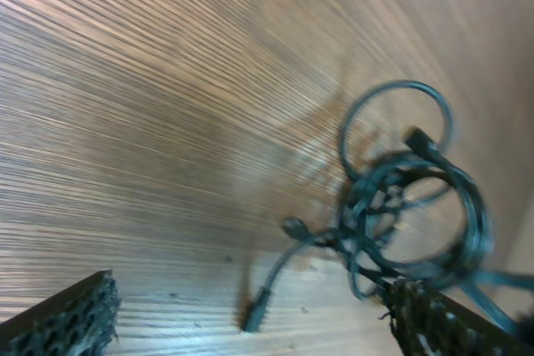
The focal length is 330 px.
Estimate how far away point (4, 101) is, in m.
0.13
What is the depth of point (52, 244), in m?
0.15
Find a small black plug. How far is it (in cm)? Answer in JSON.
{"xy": [257, 310], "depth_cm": 25.2}
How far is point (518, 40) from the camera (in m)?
0.47
